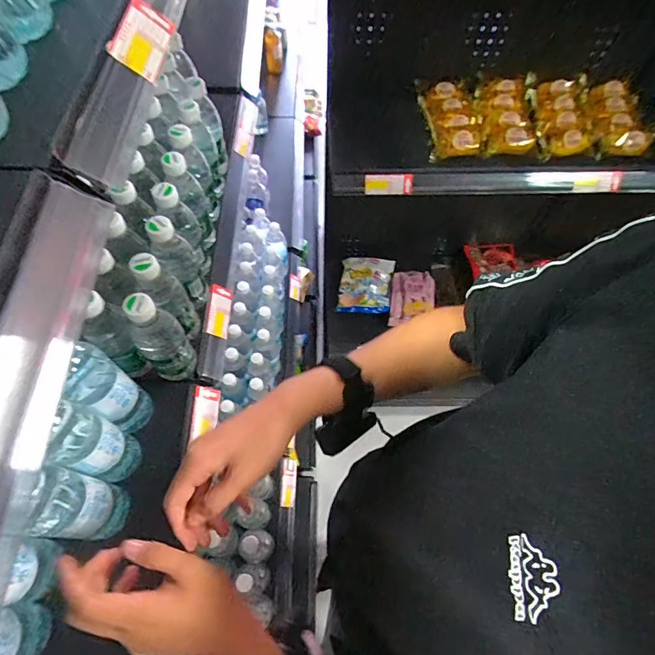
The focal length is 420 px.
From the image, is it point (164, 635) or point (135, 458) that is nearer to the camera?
point (164, 635)

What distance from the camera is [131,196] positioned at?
580mm

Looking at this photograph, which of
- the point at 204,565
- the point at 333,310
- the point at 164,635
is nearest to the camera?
the point at 164,635

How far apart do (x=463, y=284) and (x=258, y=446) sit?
1066 mm

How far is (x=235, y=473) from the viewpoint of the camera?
372 millimetres

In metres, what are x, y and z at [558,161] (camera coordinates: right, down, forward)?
(0.446, -0.320, 0.814)

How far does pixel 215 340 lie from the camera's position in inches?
26.92

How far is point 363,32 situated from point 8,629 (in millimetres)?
1028

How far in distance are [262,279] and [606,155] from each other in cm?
84.9

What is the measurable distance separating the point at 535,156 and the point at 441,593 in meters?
0.761

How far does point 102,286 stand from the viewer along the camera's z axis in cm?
54.4

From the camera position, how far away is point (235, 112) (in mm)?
934

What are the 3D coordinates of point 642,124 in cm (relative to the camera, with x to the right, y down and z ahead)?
(61.7, -39.7, 82.6)

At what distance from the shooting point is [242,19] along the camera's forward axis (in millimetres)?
1272

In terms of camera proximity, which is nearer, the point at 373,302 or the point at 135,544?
the point at 135,544

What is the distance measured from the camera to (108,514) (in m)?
0.476

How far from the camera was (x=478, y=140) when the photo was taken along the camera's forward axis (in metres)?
0.802

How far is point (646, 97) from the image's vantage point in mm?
865

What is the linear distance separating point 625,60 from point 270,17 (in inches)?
57.40

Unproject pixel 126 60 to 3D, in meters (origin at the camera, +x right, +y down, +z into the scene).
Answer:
(-0.168, -0.223, 0.352)

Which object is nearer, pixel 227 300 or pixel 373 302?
pixel 227 300

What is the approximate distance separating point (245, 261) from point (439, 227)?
0.590 m

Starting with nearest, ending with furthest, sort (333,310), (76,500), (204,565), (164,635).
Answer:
(164,635)
(204,565)
(76,500)
(333,310)
